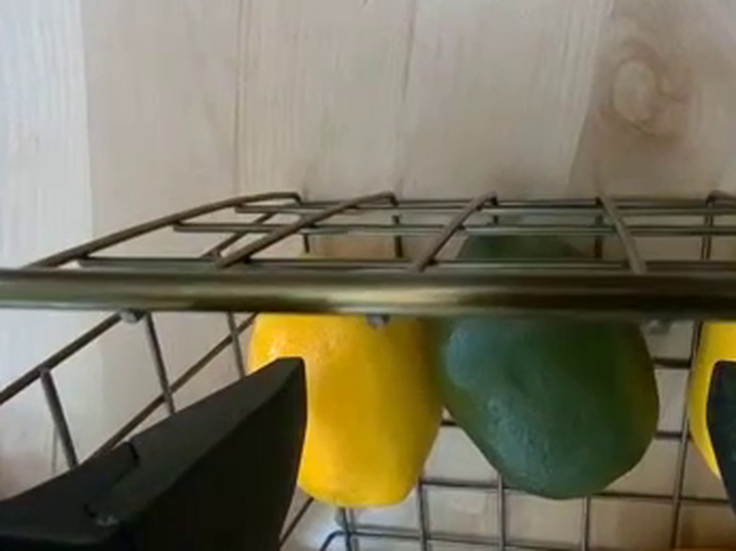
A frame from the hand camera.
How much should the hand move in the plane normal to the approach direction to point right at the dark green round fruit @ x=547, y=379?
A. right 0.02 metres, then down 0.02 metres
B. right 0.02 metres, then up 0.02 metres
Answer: A
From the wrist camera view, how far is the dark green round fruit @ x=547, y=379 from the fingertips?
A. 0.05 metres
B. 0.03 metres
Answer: A
